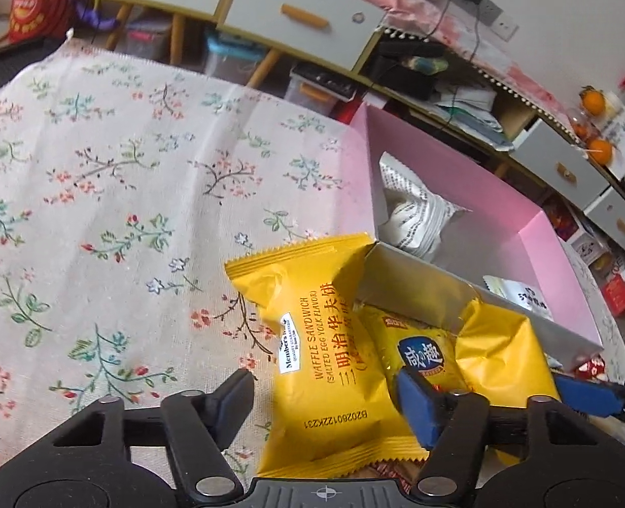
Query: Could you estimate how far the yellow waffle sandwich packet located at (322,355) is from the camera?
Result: 13.5 centimeters
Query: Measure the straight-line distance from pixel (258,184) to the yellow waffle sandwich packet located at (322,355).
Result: 15.7 centimeters
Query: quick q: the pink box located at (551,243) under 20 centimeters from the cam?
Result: no
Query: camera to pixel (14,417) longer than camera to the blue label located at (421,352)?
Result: no
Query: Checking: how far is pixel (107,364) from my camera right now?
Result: 14.2 centimeters
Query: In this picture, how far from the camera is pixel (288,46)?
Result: 85.9 centimeters
